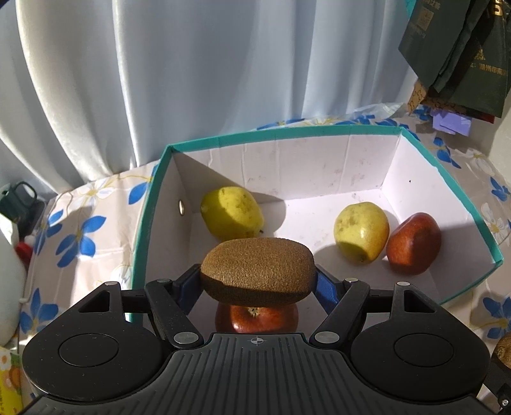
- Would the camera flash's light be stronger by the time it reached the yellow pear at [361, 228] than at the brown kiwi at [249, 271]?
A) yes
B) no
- B
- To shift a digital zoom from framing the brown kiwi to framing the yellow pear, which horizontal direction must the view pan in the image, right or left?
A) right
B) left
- A
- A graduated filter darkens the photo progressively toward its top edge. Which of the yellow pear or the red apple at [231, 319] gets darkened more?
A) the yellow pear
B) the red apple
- A
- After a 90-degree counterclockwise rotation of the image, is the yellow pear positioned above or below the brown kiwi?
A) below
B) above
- B
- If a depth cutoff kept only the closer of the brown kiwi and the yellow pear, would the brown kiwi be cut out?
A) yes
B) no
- B
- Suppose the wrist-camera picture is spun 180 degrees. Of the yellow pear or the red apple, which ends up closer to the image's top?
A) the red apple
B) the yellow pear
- A
